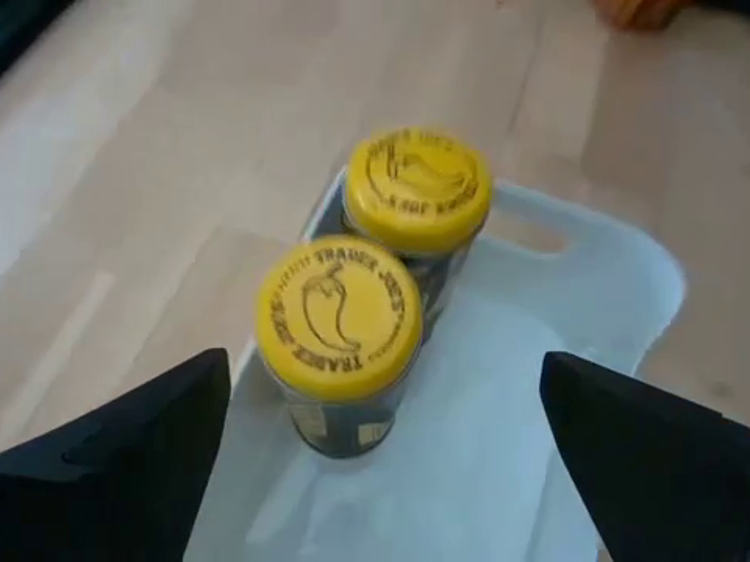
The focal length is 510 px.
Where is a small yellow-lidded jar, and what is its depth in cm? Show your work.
Position in the image: (339, 298)
Opposite edges: (260, 346), (417, 346)
Apparent span = 417 − 260 = 157 px
Physical span ≈ 4.4 cm
Distance from the camera = focal length × physical span / apparent span = 510 × 4.4 / 157 = 14.3 cm
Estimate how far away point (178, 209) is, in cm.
29.7
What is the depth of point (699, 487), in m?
0.07
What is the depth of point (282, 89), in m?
0.34
